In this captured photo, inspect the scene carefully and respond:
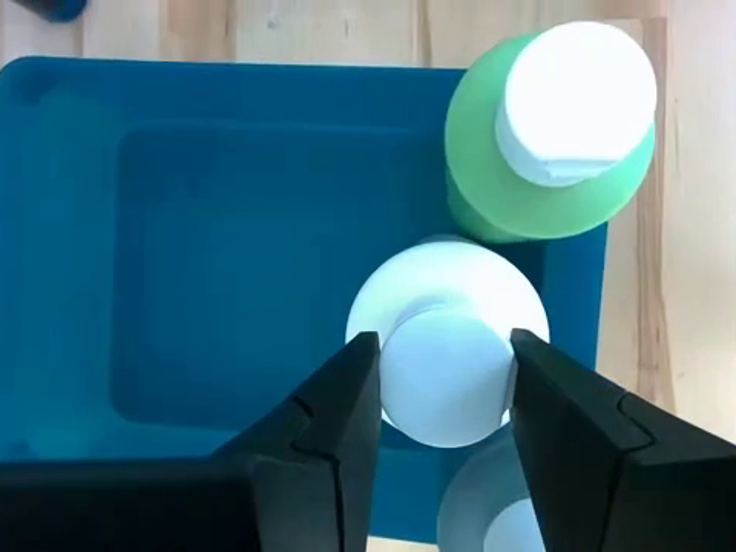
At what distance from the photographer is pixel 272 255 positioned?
27.0 cm

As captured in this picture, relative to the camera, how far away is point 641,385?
0.24 metres

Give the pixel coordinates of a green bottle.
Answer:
[549,135]

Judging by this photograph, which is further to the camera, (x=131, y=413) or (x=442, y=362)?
(x=131, y=413)

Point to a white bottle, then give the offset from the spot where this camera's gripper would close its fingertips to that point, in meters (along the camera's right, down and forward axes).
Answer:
(442, 341), offset (-0.005, -0.006, -0.015)

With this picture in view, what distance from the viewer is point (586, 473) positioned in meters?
0.07

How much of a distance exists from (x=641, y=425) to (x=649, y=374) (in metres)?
0.21

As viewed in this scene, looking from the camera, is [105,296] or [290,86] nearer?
[290,86]

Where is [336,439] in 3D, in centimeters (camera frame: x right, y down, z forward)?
(-0.4, 2.1, 6.4)

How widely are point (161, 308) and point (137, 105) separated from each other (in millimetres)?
106

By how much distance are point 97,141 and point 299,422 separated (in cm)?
25.7

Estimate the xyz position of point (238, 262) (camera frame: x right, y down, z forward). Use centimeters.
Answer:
(-6.9, -0.7, 27.3)

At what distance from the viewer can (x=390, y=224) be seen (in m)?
0.26

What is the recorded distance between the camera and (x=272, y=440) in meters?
0.06

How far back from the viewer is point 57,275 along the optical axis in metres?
0.25

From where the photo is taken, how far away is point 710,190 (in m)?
0.23

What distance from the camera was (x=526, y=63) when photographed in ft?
0.29

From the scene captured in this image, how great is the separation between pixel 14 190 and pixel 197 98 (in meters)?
0.09

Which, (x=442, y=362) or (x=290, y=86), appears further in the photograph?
(x=290, y=86)
